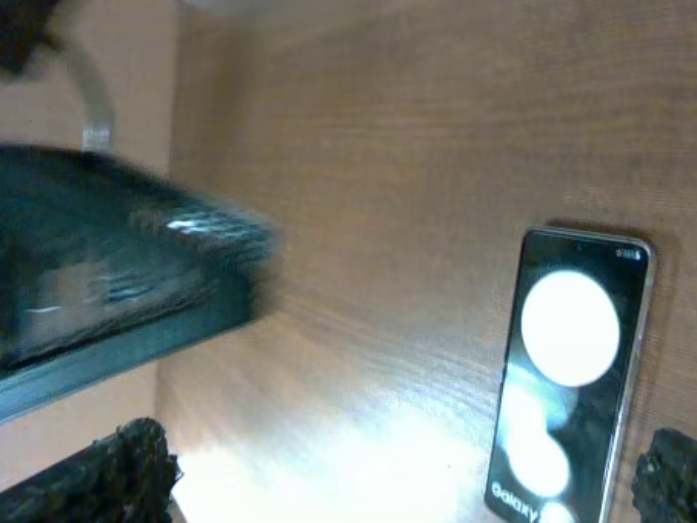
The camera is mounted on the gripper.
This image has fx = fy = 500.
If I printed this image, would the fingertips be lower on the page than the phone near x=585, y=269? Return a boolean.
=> True
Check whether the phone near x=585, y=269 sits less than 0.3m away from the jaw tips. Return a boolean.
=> True
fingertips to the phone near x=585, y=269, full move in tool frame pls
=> 0.084m right / 0.032m down / 0.150m forward
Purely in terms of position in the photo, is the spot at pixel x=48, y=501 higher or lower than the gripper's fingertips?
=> Lower
